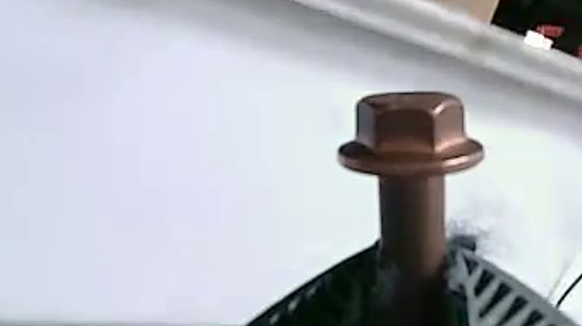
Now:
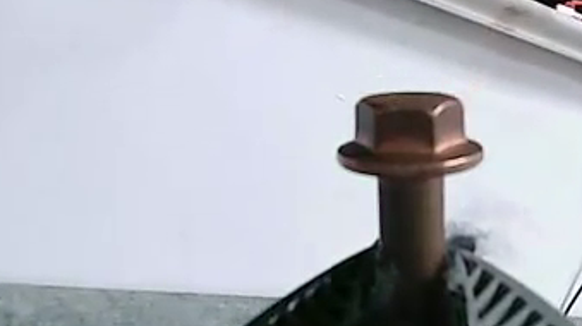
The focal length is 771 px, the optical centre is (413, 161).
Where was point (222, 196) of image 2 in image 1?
[194, 227]
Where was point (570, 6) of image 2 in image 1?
[541, 32]
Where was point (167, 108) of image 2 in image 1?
[139, 142]
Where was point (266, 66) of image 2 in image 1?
[239, 98]
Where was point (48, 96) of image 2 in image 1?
[19, 133]
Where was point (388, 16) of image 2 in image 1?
[360, 48]
